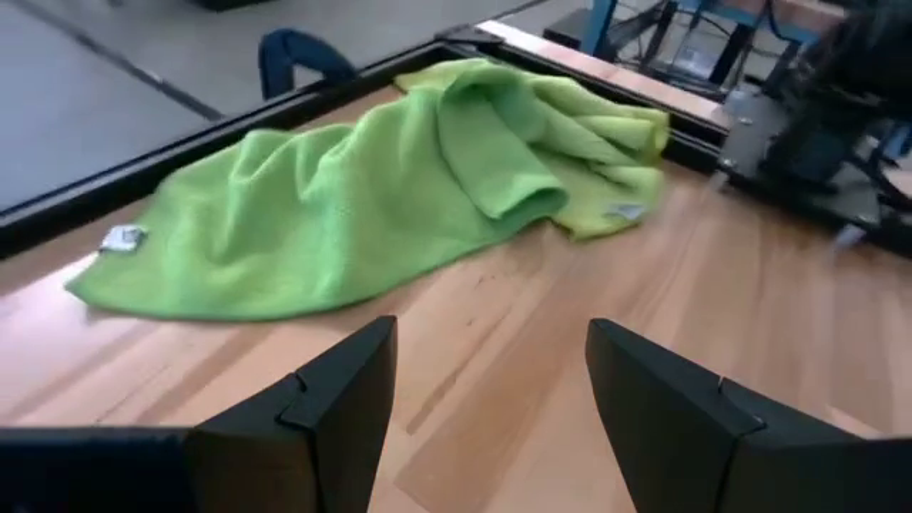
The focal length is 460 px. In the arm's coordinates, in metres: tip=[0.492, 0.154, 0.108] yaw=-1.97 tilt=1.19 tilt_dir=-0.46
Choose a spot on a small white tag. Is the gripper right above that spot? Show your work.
Small white tag: at (124, 235)
Where the gripper would land: (451, 498)
Error right in the picture ≈ -0.174 m
Error up in the picture ≈ 0.117 m
Picture right, in the arm's axes = (cos(yaw), sin(yaw)) = (cos(-1.97), sin(-1.97)) = (-0.389, -0.921)
Picture up, in the arm's axes = (-sin(yaw), cos(yaw)) = (0.921, -0.389)
Move = error right × picture right + error up × picture up = -0.174 × (-0.389, -0.921) + 0.117 × (0.921, -0.389) = (0.175, 0.115) m
Target = tip + move = (0.492, 0.154) + (0.175, 0.115) = (0.667, 0.269) m
Length of the move = √(0.175² + 0.115²) = 0.209 m
Lined up (within 0.02 m)? 0.209 ≥ 0.02, so no
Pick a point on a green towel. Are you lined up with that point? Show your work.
Green towel: at (308, 218)
Where the gripper would land: (451, 498)
Error right in the picture ≈ -0.086 m
Error up in the picture ≈ 0.143 m
Picture right, in the arm's axes = (cos(yaw), sin(yaw)) = (cos(-1.97), sin(-1.97)) = (-0.389, -0.921)
Picture up, in the arm's axes = (-sin(yaw), cos(yaw)) = (0.921, -0.389)
Move = error right × picture right + error up × picture up = -0.086 × (-0.389, -0.921) + 0.143 × (0.921, -0.389) = (0.165, 0.024) m
Target = tip + move = (0.492, 0.154) + (0.165, 0.024) = (0.657, 0.178) m
Length of the move = √(0.165² + 0.024²) = 0.167 m
Lined up (within 0.02 m)? 0.167 ≥ 0.02, so no
